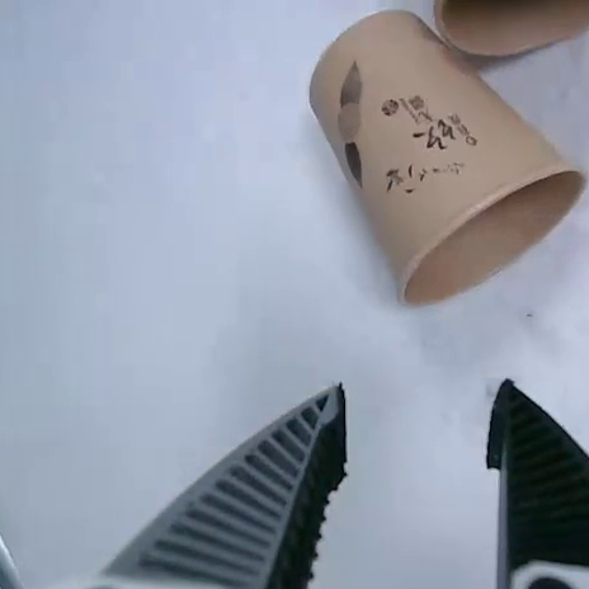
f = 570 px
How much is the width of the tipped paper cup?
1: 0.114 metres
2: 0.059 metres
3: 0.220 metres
2
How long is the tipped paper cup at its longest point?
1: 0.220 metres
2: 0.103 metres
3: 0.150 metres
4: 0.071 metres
2
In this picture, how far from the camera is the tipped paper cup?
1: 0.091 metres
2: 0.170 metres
2
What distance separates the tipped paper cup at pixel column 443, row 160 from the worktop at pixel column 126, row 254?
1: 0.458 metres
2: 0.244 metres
2
